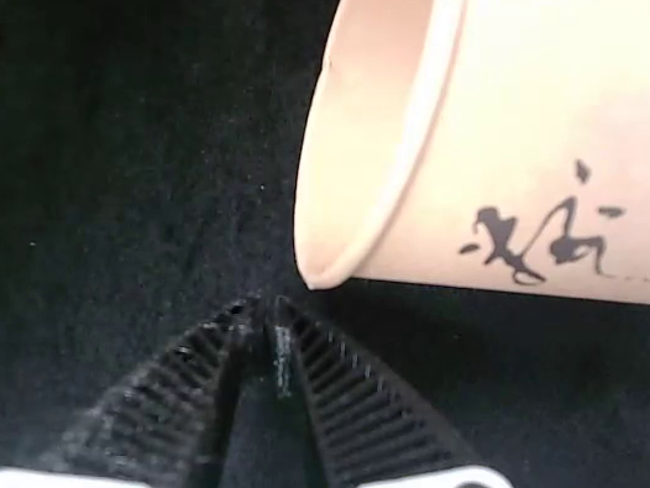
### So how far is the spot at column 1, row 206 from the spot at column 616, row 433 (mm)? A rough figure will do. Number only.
165

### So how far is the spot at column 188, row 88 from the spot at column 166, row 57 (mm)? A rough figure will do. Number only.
10

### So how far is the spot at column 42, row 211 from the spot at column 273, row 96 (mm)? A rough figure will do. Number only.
65

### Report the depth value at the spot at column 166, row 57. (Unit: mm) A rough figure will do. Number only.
144

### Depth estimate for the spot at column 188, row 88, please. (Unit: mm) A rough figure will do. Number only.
144

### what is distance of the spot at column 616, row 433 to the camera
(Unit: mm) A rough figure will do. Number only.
145

